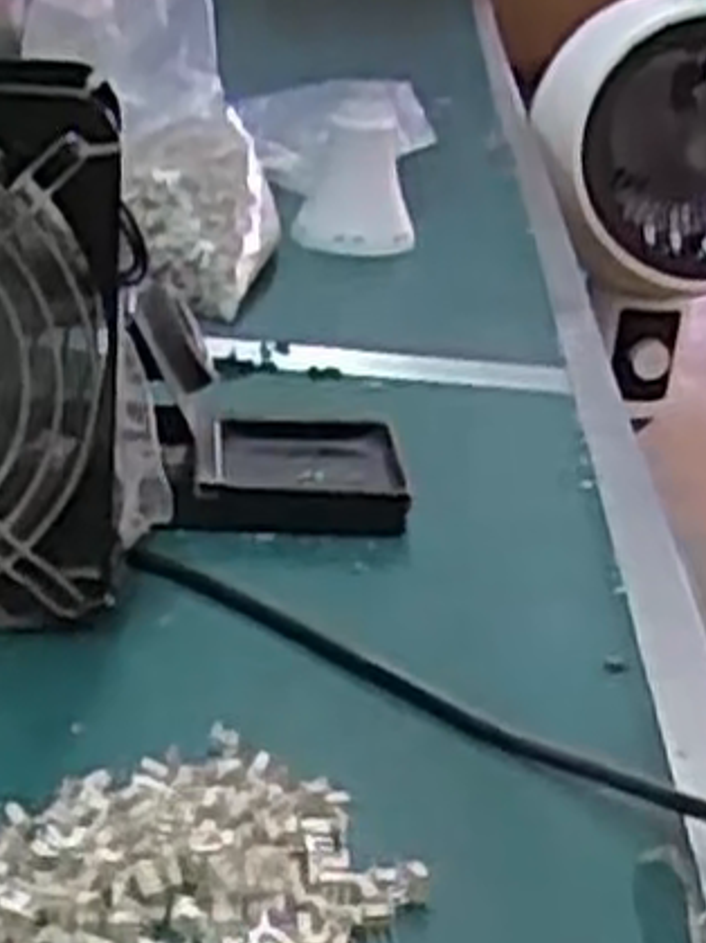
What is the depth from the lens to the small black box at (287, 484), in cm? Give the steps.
Edges: (167, 473), (405, 479)
Real size parallel to the image plane ≈ 8.1 cm
Size in pixels = √((405 - 167)² + (479 - 473)²) = 238 px
Focal length ≈ 1650 px
Depth = focal length · real size / size in pixels = 1650 · 8.1 / 238 = 56.2 cm
